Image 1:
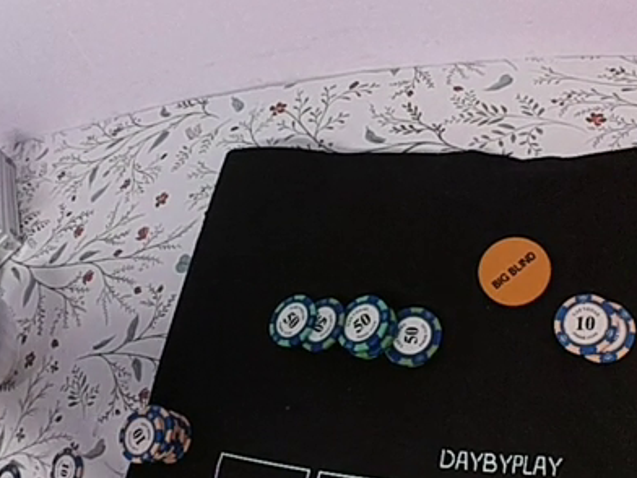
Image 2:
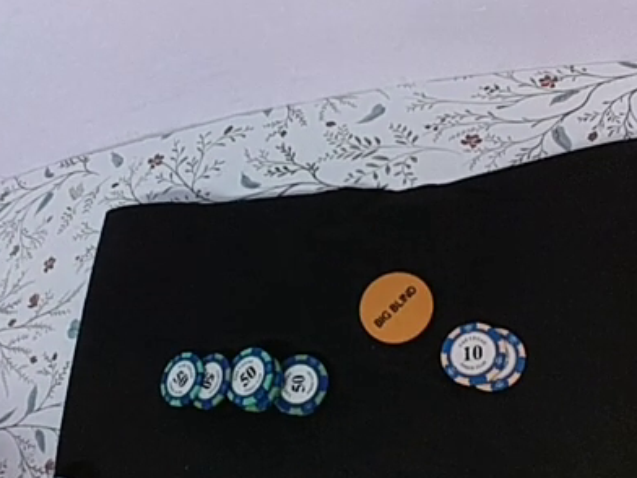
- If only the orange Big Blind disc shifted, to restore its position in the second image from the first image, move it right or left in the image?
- left
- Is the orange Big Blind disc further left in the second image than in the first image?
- yes
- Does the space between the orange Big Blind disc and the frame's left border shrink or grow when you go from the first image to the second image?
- shrink
